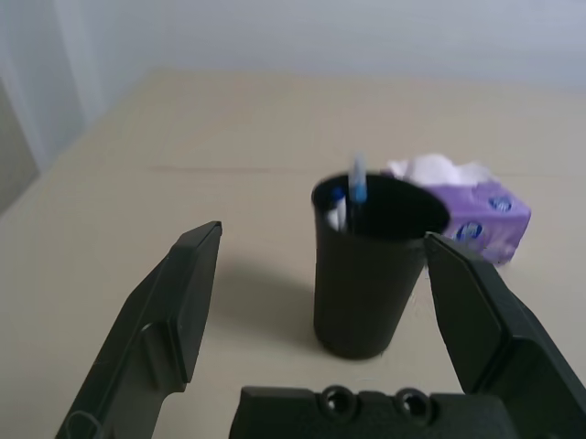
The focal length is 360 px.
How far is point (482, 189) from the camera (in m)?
0.343
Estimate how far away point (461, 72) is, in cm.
105.8
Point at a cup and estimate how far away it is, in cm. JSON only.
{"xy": [367, 266], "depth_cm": 19.5}
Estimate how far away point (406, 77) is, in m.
1.018
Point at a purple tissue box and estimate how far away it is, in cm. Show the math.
Pixel: (476, 219)
Edges: (416, 157), (516, 249)
Apparent span = sqrt((516 - 416)^2 + (249 - 157)^2) = 136 px
True span: about 13.0 cm
Distance from the camera = focal length * true span / apparent span = 360 * 13.0 / 136 = 34.4 cm
